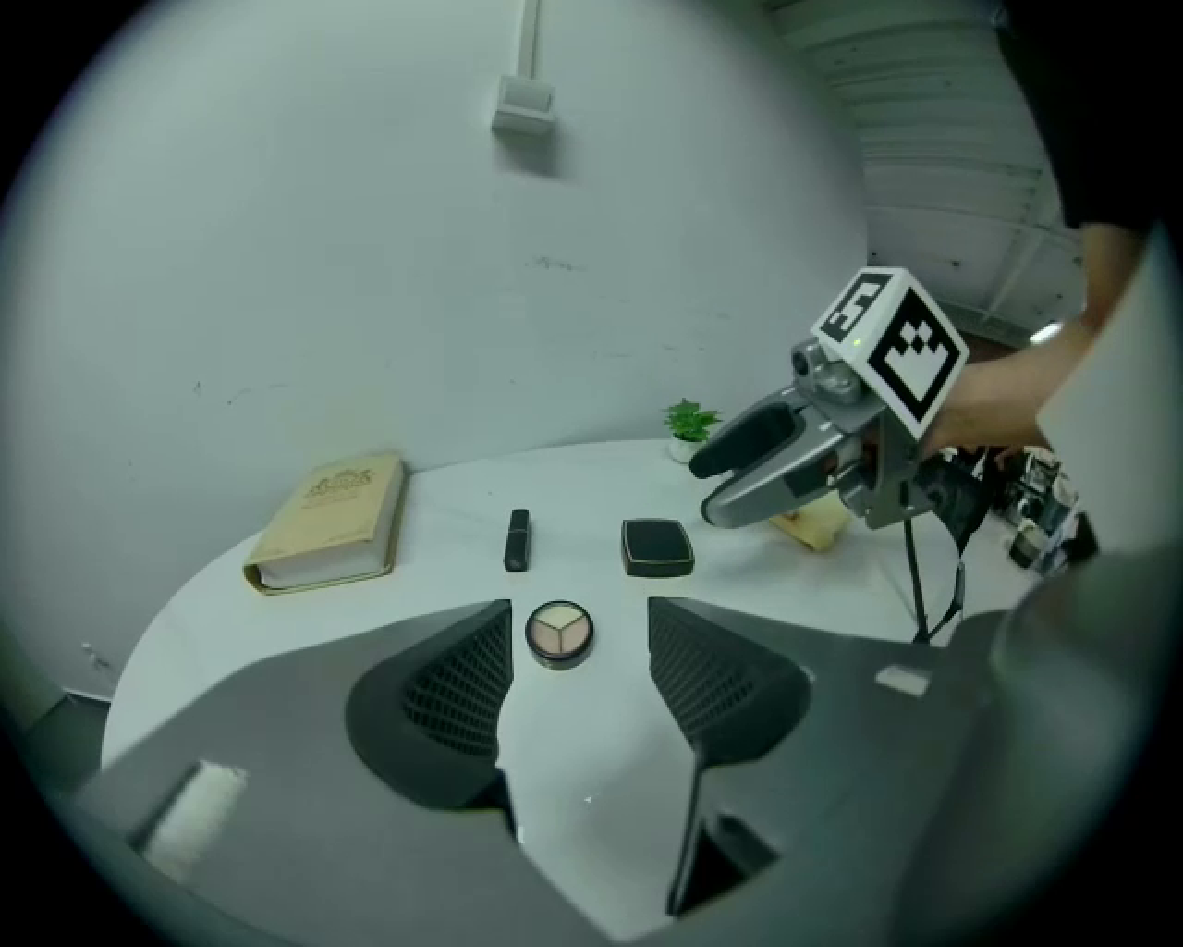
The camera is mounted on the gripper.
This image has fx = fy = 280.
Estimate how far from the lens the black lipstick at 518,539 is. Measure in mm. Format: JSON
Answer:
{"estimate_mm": 265}
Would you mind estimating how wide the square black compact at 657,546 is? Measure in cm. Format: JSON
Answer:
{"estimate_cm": 7}
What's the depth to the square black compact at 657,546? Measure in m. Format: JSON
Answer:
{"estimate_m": 0.26}
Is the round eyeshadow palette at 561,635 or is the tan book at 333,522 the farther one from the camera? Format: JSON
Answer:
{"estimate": "tan book"}
